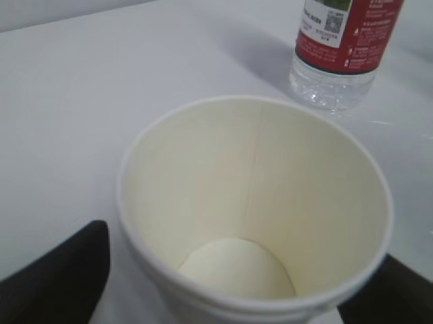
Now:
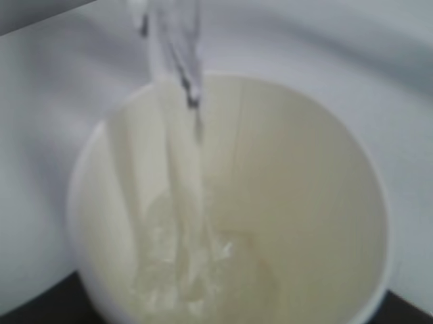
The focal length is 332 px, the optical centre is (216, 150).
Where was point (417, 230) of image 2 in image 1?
out of view
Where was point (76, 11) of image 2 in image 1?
[200, 0]
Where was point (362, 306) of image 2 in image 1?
on the gripper
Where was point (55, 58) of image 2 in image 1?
[181, 25]
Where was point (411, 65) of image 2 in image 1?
out of view
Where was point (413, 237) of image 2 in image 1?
out of view
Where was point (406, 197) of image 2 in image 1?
out of view
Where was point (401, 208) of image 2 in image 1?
out of view
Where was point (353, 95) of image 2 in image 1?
out of view
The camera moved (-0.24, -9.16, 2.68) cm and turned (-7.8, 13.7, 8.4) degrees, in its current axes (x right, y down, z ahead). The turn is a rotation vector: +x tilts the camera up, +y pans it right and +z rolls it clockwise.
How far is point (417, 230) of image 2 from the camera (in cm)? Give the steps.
Same point in image 1: out of view, so can't triangulate
Depth by eye ≈ 21.9 cm
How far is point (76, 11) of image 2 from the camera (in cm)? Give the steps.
Same point in image 1: (200, 0)
Lens distortion: small
Corrected for the turn = (200, 0) rotated by (7.8, -13.7, -8.4) degrees = (85, -57)
Disparity in y = -57 − 11 = -68 px
Pixels from centre = -57 − 150 = -207 px
Depth = (focal length × move down − pixels from centre × move ahead) ÷ disparity = (332 × (-9.16) − (-207) × 2.68) ÷ (-68) = (-3041.12 − (-554.76)) ÷ (-68) = -2486.36 ÷ (-68) = 36.6 cm
